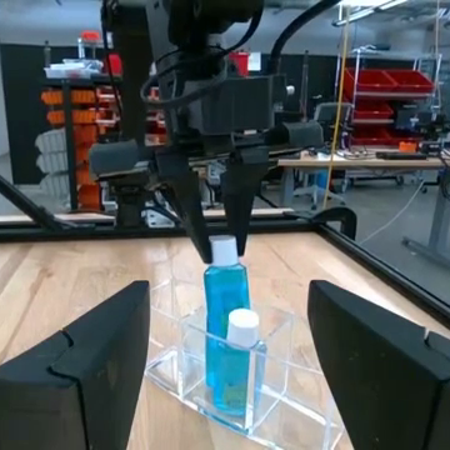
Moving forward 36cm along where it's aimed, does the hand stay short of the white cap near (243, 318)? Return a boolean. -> false
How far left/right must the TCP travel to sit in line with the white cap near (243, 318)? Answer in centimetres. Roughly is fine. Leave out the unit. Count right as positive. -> 3
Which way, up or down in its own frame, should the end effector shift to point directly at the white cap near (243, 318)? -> down
